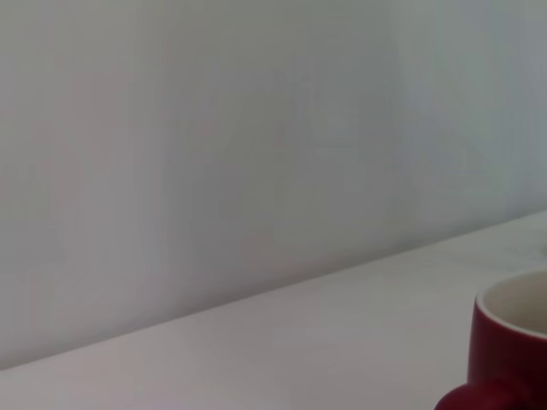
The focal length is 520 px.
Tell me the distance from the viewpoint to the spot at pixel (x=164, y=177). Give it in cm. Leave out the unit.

47.9

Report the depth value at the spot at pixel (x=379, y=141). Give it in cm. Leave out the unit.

57.8

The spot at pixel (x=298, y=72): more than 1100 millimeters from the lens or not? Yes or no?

no

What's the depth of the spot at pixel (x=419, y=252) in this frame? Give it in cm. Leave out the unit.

60.2

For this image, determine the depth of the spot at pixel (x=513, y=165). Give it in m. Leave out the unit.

0.671

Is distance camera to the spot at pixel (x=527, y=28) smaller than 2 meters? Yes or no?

yes

